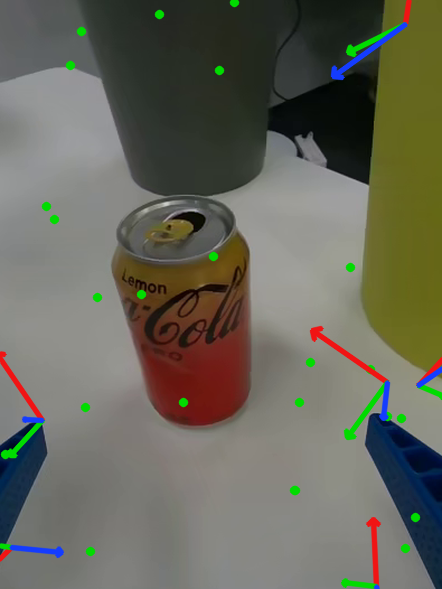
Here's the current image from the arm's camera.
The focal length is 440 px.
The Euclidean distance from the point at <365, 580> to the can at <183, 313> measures one hundred forty-eight millimetres.
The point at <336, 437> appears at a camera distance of two hundred fifty-three millimetres.
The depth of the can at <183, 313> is one hundred ninety-two millimetres.
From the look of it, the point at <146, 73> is three hundred ninety-one millimetres from the camera.
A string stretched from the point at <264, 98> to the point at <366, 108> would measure two thousand four hundred fifty millimetres.
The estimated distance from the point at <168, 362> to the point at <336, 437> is one hundred ten millimetres.
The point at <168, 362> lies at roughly two hundred sixteen millimetres from the camera.
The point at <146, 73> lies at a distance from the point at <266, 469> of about three hundred forty-two millimetres.
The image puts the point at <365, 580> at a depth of one hundred ninety-eight millimetres.
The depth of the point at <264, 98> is four hundred forty-one millimetres.
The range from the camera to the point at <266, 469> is two hundred forty millimetres.
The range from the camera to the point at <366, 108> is two thousand five hundred eighty-one millimetres.
